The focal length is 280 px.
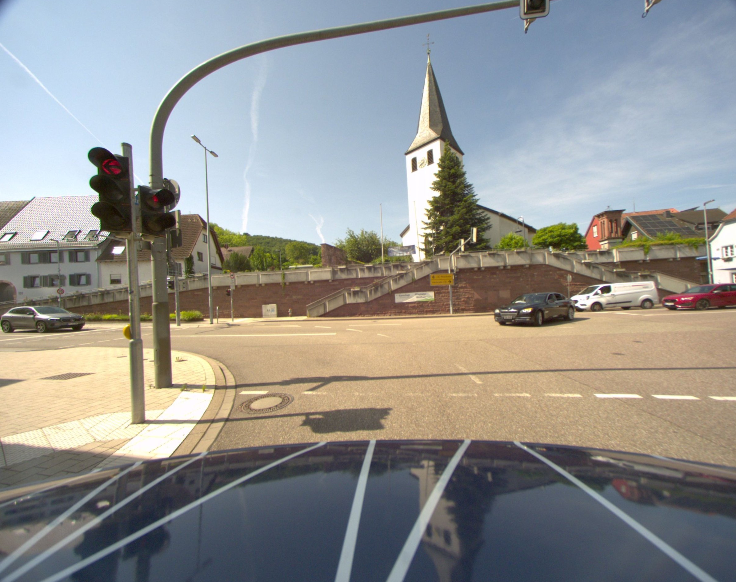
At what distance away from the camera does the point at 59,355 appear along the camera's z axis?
31.6 ft

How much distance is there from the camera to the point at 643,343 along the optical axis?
815cm

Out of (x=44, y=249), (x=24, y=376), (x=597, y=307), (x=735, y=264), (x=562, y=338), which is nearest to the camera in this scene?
(x=24, y=376)

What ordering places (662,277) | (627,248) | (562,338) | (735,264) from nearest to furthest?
(562,338), (662,277), (627,248), (735,264)

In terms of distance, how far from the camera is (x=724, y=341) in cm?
788

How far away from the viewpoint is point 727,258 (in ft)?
94.2

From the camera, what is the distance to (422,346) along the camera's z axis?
363 inches

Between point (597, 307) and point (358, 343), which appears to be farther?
point (597, 307)

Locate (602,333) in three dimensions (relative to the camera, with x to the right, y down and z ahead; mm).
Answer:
(8714, 1596, 10174)

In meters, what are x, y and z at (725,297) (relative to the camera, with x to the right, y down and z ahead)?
(19.68, 0.35, 15.03)

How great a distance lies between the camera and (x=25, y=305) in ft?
98.1

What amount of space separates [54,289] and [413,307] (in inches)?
1662

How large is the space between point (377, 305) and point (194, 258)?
27.2m

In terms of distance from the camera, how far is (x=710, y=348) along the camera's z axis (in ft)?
23.6

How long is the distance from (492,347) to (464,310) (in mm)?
16801

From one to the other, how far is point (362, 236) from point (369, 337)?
37384mm

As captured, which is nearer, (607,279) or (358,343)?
(358,343)

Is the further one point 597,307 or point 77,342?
point 597,307

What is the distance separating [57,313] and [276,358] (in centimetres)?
2004

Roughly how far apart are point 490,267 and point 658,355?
17.6 metres

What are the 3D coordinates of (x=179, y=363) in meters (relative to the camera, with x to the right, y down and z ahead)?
(-5.13, 1.97, 7.66)

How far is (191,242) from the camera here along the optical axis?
35657mm

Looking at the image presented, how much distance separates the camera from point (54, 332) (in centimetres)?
1820
